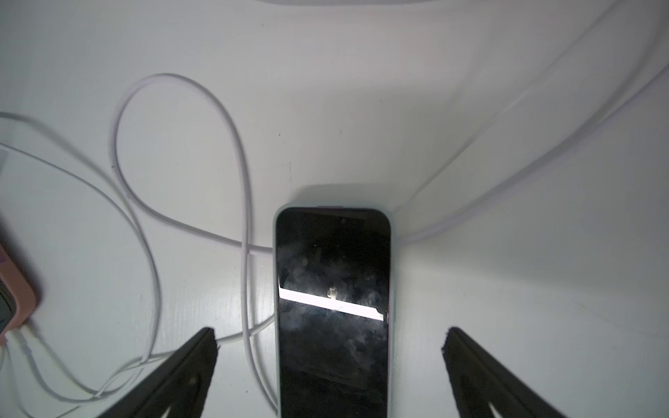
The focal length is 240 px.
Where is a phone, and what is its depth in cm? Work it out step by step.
Pixel: (333, 244)
Edge pixels: (276, 313), (392, 311)
Span in the image = √((392 − 276)² + (313 − 311)²) = 116 px
Real span ≈ 7.3 cm
Distance from the camera = focal length × real span ÷ span in the image = 240 × 7.3 ÷ 116 = 15.1 cm
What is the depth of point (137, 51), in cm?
17.7
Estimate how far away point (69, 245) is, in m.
0.197
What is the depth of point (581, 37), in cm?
12.6
